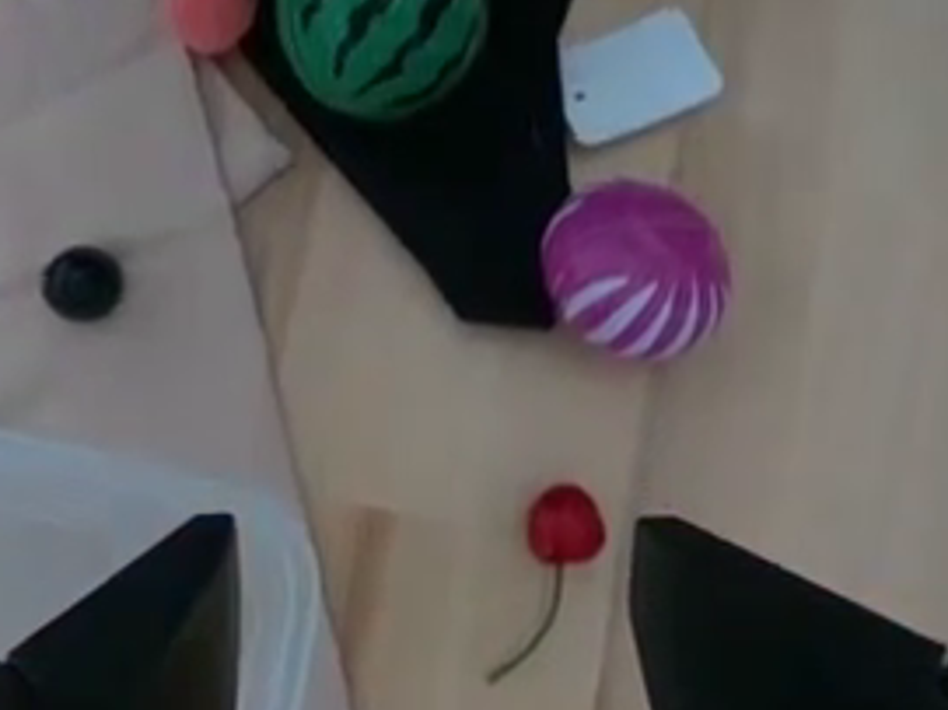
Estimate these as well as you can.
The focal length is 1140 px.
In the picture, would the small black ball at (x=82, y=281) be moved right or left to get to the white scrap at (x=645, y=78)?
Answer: right
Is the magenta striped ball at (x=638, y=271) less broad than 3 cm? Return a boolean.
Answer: false
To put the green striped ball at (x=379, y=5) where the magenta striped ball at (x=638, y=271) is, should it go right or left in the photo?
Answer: right
